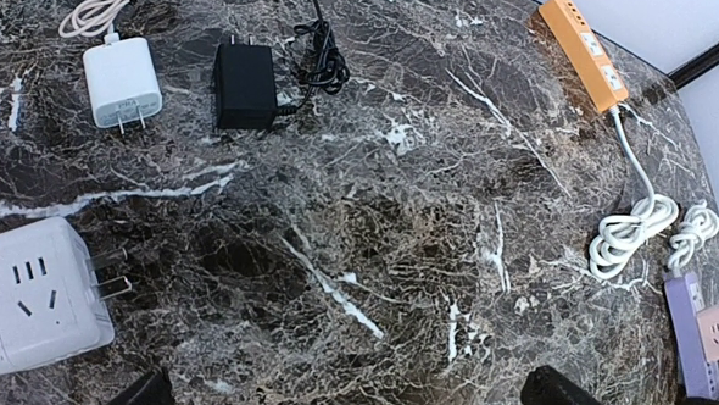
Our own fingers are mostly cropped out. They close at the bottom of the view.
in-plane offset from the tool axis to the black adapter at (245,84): Left: 2.4 inches, then up: 1.6 inches
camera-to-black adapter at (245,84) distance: 9.4 inches
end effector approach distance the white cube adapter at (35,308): 1.3 inches
